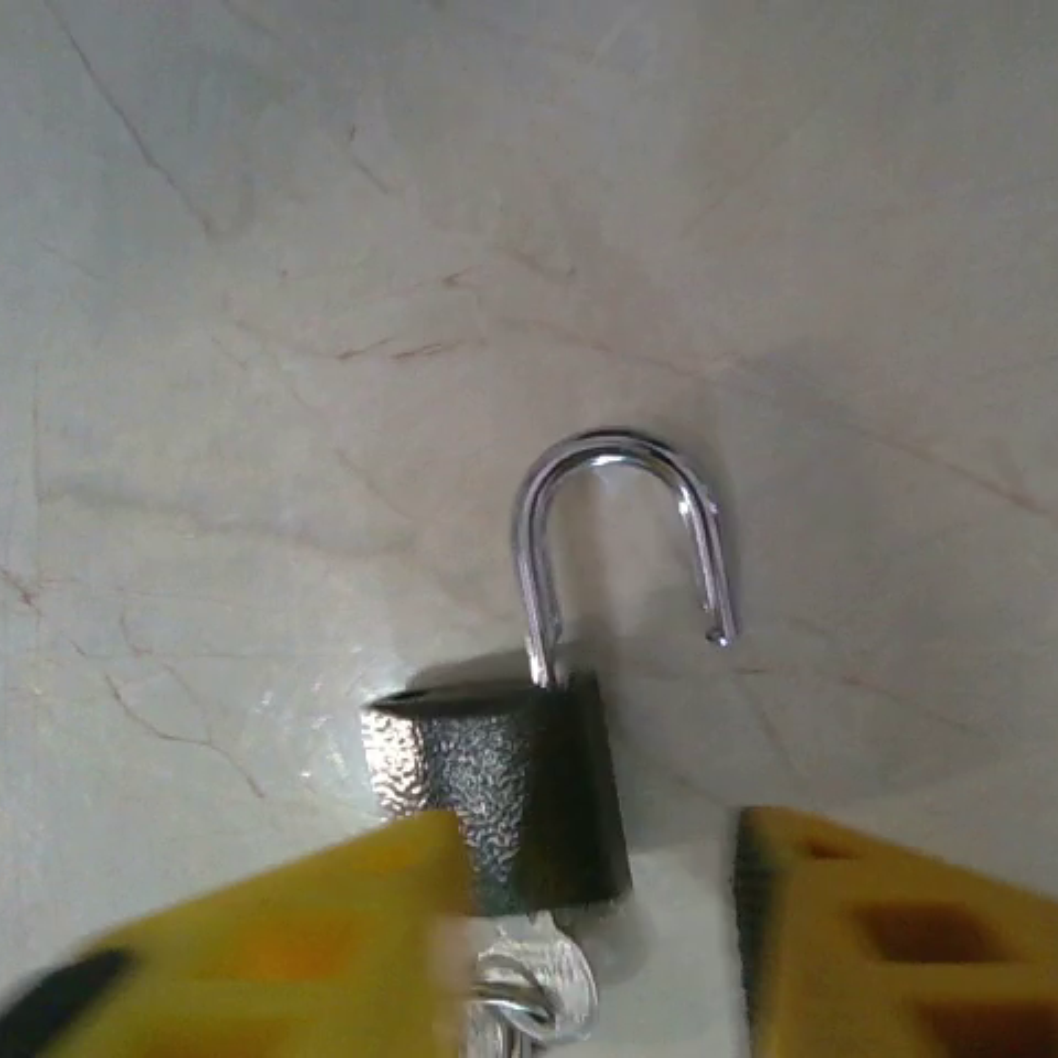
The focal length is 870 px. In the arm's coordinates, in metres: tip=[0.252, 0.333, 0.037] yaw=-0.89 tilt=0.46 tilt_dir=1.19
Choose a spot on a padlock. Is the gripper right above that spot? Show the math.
Padlock: at (508, 790)
Where the gripper would land: (644, 782)
Gap right in the image ≈ -0.015 m
Gap up in the image ≈ 0.003 m
Image right, in the arm's axes = (cos(yaw), sin(yaw)) = (cos(-0.89), sin(-0.89)) = (0.629, -0.777)
Image up, in the arm's axes = (-sin(yaw), cos(yaw)) = (0.777, 0.629)
Move = gap right * image right + gap up * image up = -0.015 * (0.629, -0.777) + 0.003 * (0.777, 0.629) = (-0.007, 0.014) m
New position = tip + move = (0.252, 0.333) + (-0.007, 0.014) = (0.245, 0.347) m
Length of the move = sqrt((-0.007)^2 + 0.014^2) = 0.016 m
Lined up (within 0.02 m)? 0.016 < 0.02, so yes
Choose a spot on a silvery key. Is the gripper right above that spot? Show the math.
Silvery key: at (530, 999)
Where the gripper would land: (644, 782)
Gap right in the image ≈ -0.018 m
Gap up in the image ≈ -0.033 m
Image right, in the arm's axes = (cos(yaw), sin(yaw)) = (cos(-0.89), sin(-0.89)) = (0.629, -0.777)
Image up, in the arm's axes = (-sin(yaw), cos(yaw)) = (0.777, 0.629)
Move = gap right * image right + gap up * image up = -0.018 * (0.629, -0.777) + (-0.033) * (0.777, 0.629) = (-0.037, -0.007) m
New position = tip + move = (0.252, 0.333) + (-0.037, -0.007) = (0.215, 0.326) m
Length of the move = sqrt((-0.037)^2 + (-0.007)^2) = 0.038 m
Lined up (within 0.02 m)? 0.038 >= 0.02, so no
